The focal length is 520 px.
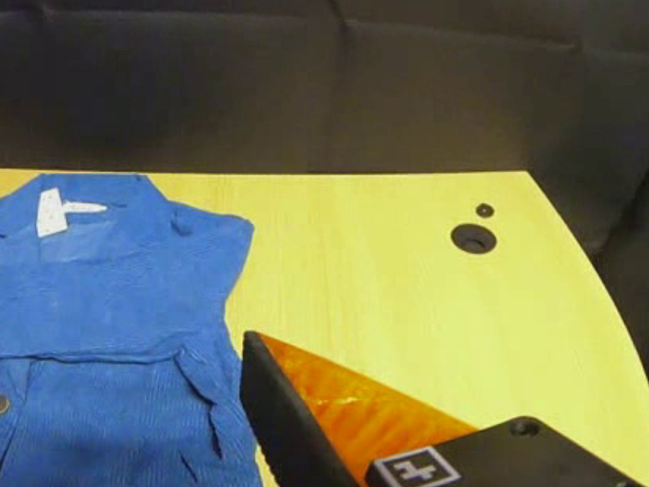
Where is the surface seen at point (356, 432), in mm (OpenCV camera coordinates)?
(11, 48, 110)

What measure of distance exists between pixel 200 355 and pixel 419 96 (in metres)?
0.42

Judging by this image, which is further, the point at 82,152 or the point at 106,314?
the point at 82,152

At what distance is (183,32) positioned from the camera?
19.12 inches

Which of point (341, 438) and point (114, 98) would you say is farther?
point (114, 98)

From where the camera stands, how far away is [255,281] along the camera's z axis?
509 millimetres

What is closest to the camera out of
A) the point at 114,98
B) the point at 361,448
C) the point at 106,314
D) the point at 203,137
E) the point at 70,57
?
the point at 361,448

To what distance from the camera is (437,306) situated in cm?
51.0

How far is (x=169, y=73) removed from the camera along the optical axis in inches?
20.66

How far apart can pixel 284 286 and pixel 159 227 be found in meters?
0.16

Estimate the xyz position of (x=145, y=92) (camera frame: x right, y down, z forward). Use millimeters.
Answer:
(-205, -202, 540)

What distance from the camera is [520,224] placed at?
632 millimetres

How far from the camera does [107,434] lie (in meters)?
0.34

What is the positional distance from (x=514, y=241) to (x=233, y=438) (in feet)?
1.38

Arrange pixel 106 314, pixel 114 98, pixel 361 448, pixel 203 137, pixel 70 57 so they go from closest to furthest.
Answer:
pixel 361 448 < pixel 106 314 < pixel 70 57 < pixel 114 98 < pixel 203 137

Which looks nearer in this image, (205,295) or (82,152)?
(205,295)

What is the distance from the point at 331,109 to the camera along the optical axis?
0.60 m

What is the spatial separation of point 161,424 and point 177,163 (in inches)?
15.97

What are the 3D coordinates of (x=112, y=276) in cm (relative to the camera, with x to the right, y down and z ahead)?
(-20.4, 4.1, 46.4)

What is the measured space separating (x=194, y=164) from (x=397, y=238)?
28.5 cm

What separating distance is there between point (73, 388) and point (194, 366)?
100 mm

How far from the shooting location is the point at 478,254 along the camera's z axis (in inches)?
22.86

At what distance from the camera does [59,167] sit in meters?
0.62
